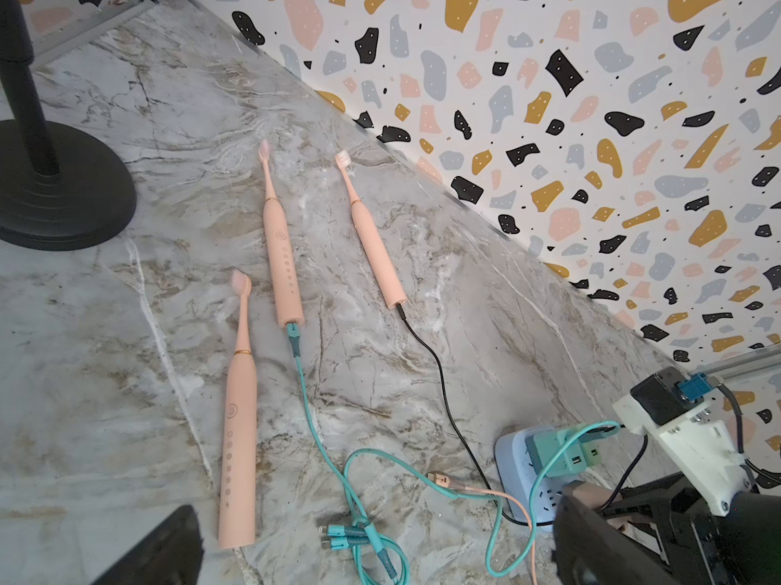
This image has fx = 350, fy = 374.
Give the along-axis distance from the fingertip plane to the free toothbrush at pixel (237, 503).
Approximately 10.6 cm.
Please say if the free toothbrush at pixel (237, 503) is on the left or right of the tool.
Left.
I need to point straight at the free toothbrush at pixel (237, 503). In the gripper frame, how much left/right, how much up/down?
Left 9.5 cm; down 13.2 cm.
